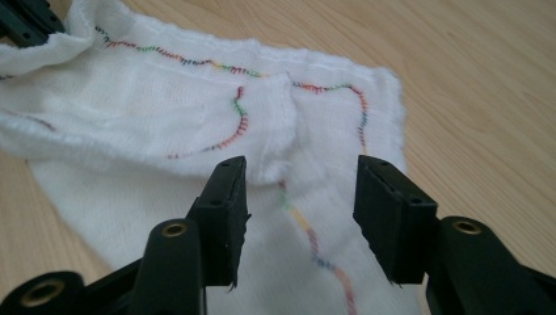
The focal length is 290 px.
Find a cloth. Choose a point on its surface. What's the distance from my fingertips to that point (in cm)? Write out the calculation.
Where the fingertips would meet: pixel (299, 179), depth ≈ 11.2 cm
Cloth: pixel (197, 118), depth ≈ 17.1 cm
Forward = object depth − fingertip depth = 17.1 − 11.2 = 5.9 cm
Right of the fingertips ≈ -5.7 cm
Down from the fingertips ≈ -3.2 cm
Straight-line distance = √(forward² + right² + down²) = √(5.9² + (-5.7)² + (-3.2)²) = 8.8 cm
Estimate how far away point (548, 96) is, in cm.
21.5
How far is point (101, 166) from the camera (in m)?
0.145
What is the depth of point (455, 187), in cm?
16.8
